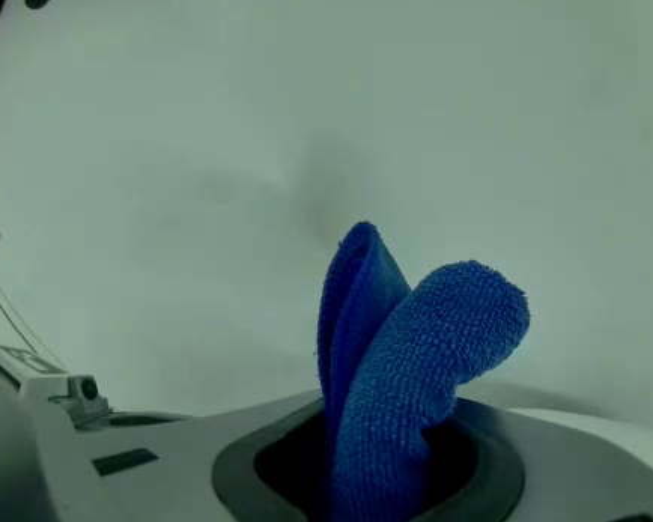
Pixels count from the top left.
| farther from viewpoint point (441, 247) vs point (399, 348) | Point (441, 247). |
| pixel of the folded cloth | (411, 351) |
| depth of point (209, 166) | 38.4 cm. |
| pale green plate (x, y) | No pale green plate in view. |
